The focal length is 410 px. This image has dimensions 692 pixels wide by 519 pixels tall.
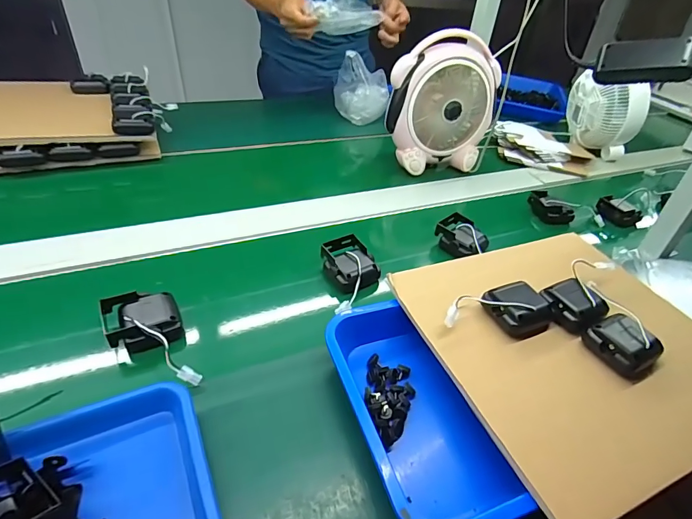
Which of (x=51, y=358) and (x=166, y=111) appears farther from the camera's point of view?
(x=166, y=111)

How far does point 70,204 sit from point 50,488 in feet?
2.137

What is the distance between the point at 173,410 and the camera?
0.424m

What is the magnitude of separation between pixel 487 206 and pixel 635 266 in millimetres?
339

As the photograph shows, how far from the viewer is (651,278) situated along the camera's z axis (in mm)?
652

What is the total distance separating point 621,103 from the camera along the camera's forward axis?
0.992 m

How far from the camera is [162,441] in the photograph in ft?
1.368

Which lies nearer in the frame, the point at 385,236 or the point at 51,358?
the point at 51,358

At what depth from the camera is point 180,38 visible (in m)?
2.010

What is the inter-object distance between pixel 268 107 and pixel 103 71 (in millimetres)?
1535

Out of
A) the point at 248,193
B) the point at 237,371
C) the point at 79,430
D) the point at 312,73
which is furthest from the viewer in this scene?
the point at 312,73

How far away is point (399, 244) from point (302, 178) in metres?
0.352

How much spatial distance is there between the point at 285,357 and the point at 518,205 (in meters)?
0.610

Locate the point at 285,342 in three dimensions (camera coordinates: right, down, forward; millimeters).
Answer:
(-76, 106, 532)

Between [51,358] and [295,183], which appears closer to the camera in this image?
[51,358]

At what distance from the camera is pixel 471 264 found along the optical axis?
594 millimetres

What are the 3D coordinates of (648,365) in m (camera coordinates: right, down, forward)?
(0.342, 0.119, 0.443)

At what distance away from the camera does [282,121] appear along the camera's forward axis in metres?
1.119

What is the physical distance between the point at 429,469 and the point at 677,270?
1.986ft

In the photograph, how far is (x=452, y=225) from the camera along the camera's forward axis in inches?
28.58

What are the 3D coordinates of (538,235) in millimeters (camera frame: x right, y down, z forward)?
(401, -49, 827)

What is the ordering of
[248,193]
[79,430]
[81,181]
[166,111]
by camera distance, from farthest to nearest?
[248,193] > [166,111] > [81,181] > [79,430]

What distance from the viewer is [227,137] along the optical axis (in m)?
1.064
